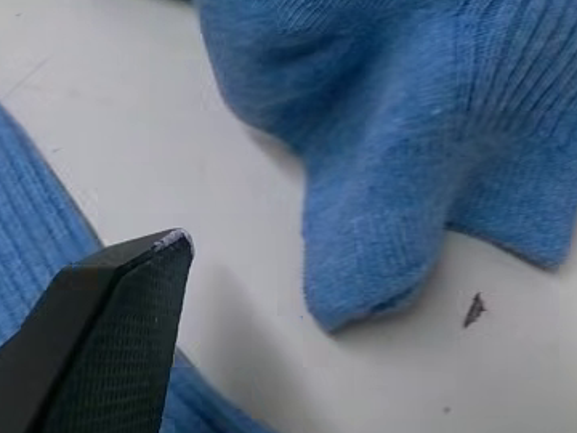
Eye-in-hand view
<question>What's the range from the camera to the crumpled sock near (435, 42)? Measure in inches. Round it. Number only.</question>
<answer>4</answer>
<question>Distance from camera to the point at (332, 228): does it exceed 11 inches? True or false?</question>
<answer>false</answer>
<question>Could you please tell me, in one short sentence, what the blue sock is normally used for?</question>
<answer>It is worn on a foot to keep it warm and comfortable.</answer>
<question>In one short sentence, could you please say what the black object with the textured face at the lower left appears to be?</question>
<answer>It appears to be a finger of the gripper.</answer>
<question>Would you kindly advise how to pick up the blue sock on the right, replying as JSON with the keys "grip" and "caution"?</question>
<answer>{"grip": "Gently pinch a raised fold of the fabric and lift it straight up.", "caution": "Avoid snagging or stretching the knit, and do not press hard into the white surface."}</answer>
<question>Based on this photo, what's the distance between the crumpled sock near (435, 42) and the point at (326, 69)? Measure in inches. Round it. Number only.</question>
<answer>1</answer>
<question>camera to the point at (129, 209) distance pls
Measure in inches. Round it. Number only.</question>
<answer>5</answer>
